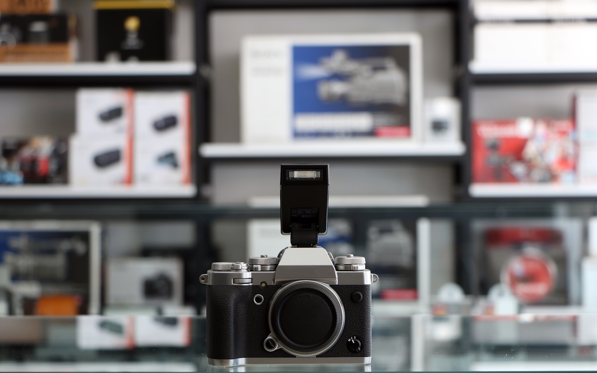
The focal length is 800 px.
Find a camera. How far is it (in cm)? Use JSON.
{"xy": [292, 292], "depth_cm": 62.9}
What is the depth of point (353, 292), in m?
0.636
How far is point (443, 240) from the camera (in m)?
0.936
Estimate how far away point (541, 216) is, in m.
0.922
